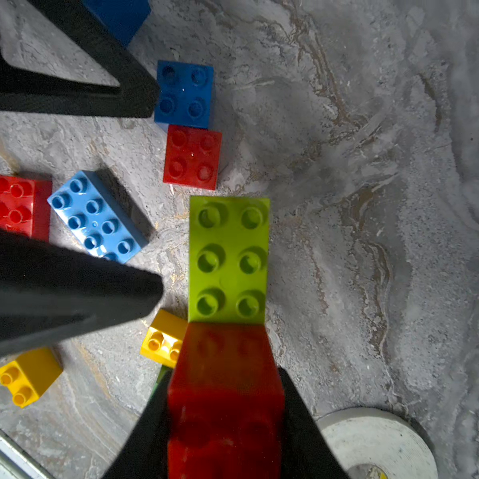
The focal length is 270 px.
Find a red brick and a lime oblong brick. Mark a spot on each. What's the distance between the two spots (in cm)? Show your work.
Red brick: pixel (225, 385), depth ≈ 7.5 cm
Lime oblong brick: pixel (229, 258), depth ≈ 10.8 cm
Offset across the image ≈ 3.0 cm
Depth offset = 10.8 − 7.5 = 3.3 cm
Total distance = √(offset across the image² + depth offset²) = √(3.0² + 3.3²) = 4.5 cm
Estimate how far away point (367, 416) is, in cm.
20.7
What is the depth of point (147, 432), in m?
0.07
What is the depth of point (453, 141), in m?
0.18
